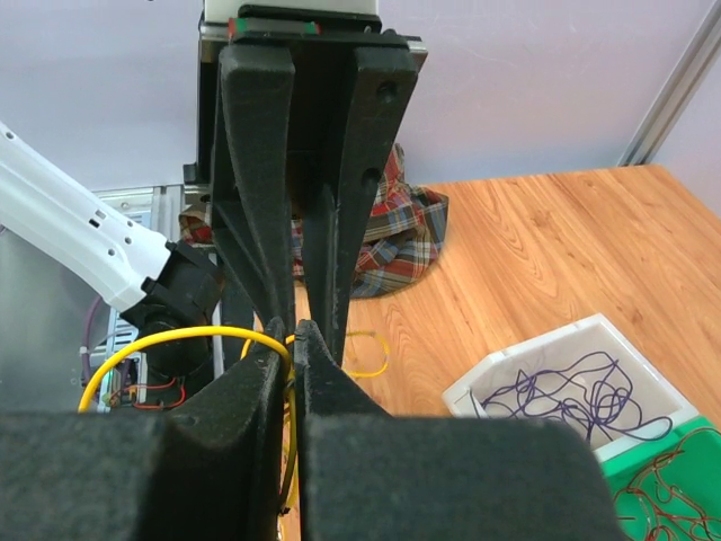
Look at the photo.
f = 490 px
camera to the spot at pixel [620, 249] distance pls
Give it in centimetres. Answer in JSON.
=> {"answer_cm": 70.8}
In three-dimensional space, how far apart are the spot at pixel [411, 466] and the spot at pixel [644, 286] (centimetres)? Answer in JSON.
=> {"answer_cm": 72.8}
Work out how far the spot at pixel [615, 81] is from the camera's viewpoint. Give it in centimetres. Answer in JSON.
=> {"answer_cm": 76.6}
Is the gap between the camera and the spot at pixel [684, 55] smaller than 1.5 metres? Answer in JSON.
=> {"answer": true}
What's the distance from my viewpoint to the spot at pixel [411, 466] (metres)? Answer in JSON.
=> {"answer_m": 0.032}
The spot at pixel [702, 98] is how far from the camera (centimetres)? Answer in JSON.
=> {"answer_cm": 77.7}
